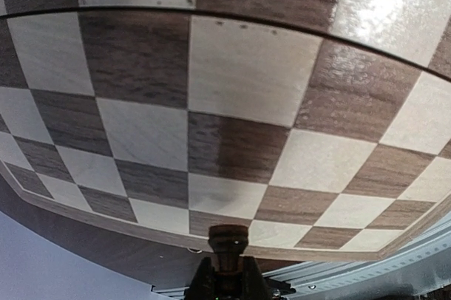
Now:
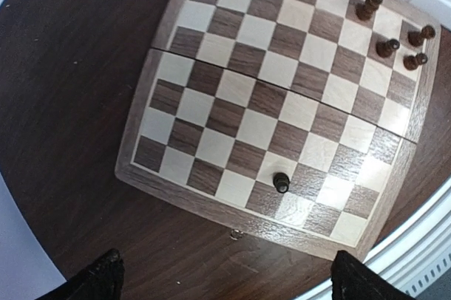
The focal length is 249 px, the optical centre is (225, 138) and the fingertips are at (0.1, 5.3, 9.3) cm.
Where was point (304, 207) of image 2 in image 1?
[292, 231]
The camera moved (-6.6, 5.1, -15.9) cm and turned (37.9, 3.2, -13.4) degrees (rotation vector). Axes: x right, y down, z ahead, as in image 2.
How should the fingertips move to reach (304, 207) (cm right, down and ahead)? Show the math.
Same point in image 1: (292, 231)
Lens distortion: small
With the camera's turn undone = (292, 231) rotated by (-37.9, -3.2, 13.4) degrees = (253, 566)
Parallax in y = 566 − 207 = 359 px
Pixels from centre = 566 − 138 = 428 px
Depth = (focal length × move down − pixels from centre × move ahead) ÷ parallax = (249 × 5.1 − 428 × (-15.9)) ÷ 359 = (1269.9 − (-6805.2)) ÷ 359 = 8075.1 ÷ 359 = 22.5 cm
Right of the camera ≈ 7.6 cm
Down from the camera ≈ 6.6 cm
From the fingertips = (right, down, depth) − fingertips = (7.6, 6.6, 22.5) − (0.1, 5.3, 9.3) = (7.5, 1.3, 13.2) cm
If I closed now, would that point be between the fingertips? no
